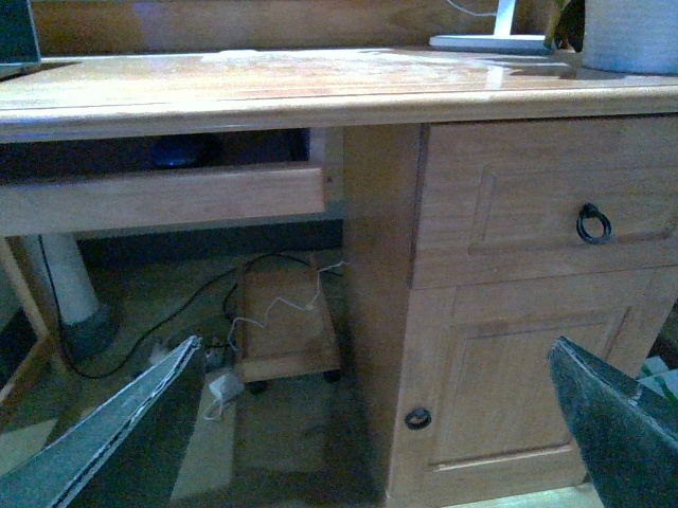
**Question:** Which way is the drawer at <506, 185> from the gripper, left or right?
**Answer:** Right.

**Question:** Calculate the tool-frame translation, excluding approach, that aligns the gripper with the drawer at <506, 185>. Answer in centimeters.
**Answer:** 17.0 centimeters to the right, 8.8 centimeters down.

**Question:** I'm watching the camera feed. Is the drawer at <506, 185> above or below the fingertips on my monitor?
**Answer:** Above.

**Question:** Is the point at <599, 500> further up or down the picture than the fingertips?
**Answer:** Down.

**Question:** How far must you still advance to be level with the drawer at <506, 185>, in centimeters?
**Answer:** 35.4 centimeters.

